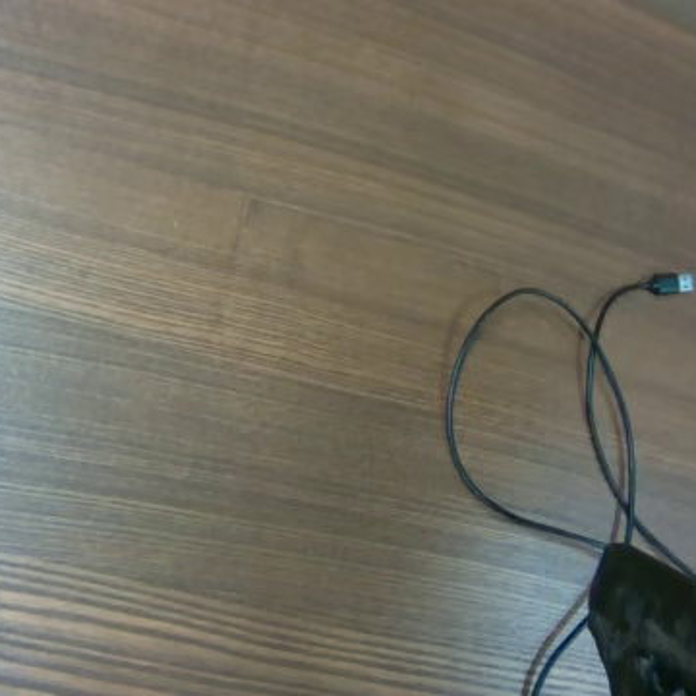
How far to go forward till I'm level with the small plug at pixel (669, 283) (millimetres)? 347 millimetres
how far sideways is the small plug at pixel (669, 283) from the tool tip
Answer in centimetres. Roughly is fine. right by 26 centimetres
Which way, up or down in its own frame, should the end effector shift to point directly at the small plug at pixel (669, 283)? down
